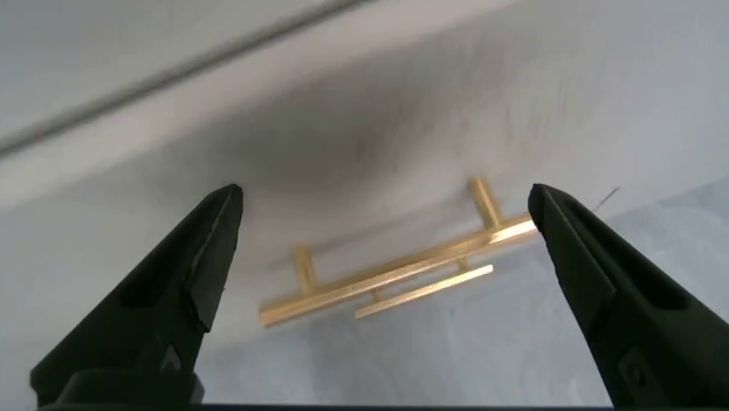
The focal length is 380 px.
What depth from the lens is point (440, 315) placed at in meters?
0.61

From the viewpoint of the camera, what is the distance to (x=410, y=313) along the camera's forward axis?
0.62m

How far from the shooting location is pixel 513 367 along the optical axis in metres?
0.57

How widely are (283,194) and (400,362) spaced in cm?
49.9

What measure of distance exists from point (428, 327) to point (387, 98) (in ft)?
1.70

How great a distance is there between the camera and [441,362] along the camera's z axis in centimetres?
59.0

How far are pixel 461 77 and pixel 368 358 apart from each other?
552 mm

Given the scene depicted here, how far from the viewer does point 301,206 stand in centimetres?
19.9

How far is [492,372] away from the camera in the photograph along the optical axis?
570 millimetres

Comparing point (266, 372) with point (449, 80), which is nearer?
point (449, 80)

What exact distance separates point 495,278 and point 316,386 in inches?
13.37

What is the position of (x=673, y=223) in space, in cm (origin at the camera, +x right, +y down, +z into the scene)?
(45.4, 2.6, 56.5)

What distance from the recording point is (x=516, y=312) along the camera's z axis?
0.58 metres

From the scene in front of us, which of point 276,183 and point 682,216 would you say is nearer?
point 276,183

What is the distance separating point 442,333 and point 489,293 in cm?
9.6

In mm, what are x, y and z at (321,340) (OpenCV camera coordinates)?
(-73, 228, 651)

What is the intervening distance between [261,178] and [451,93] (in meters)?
0.09

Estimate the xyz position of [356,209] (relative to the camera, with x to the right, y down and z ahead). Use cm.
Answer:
(-0.5, 0.2, 21.8)

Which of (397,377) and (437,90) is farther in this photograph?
(397,377)

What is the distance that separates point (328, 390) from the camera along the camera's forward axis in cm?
62.4

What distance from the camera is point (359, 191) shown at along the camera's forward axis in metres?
0.20
